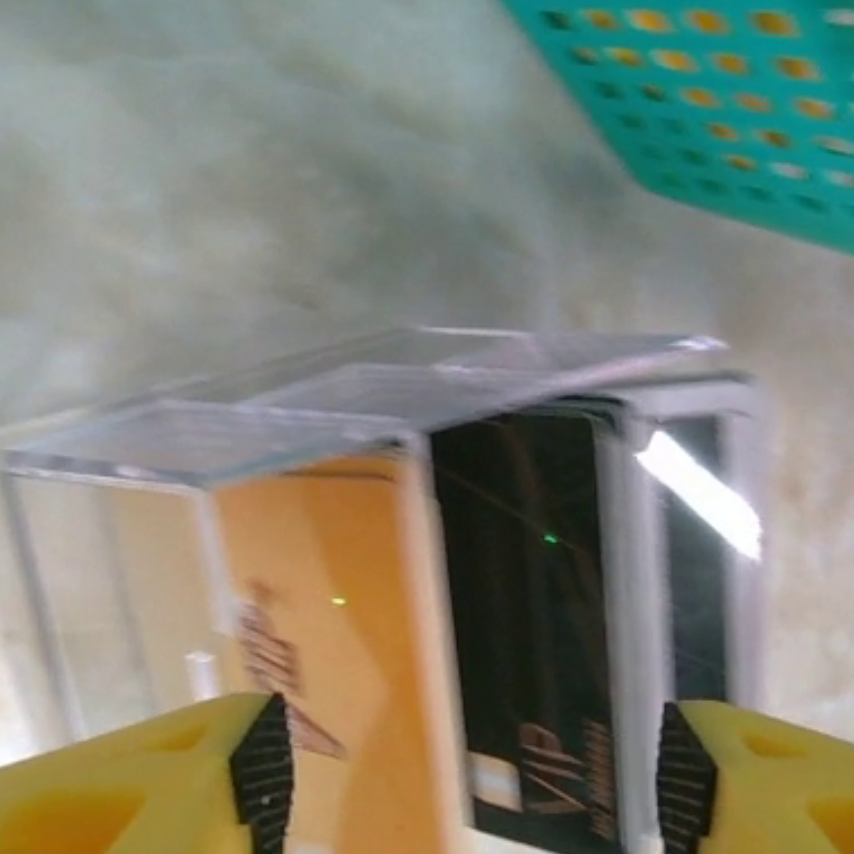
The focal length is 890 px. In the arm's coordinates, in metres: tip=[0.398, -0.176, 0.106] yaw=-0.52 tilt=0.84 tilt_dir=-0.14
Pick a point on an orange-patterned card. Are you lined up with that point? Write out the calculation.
Orange-patterned card: pixel (344, 629)
Going straight down, the gripper lands at: (127, 559)
Offset right in the image ≈ 0.019 m
Offset up in the image ≈ -0.007 m
Image right, in the arm's axes = (cos(yaw), sin(yaw)) = (cos(-0.52), sin(-0.52)) = (0.868, -0.497)
Image up, in the arm's axes = (-sin(yaw), cos(yaw)) = (0.497, 0.868)
Move = offset right × image right + offset up × image up = 0.019 × (0.868, -0.497) + (-0.007) × (0.497, 0.868) = (0.013, -0.016) m
Target = tip + move = (0.398, -0.176) + (0.013, -0.016) = (0.411, -0.192) m
Distance to move = √(0.013² + (-0.016)²) = 0.021 m
Lined up (within 0.02 m)? 0.021 ≥ 0.02, so no
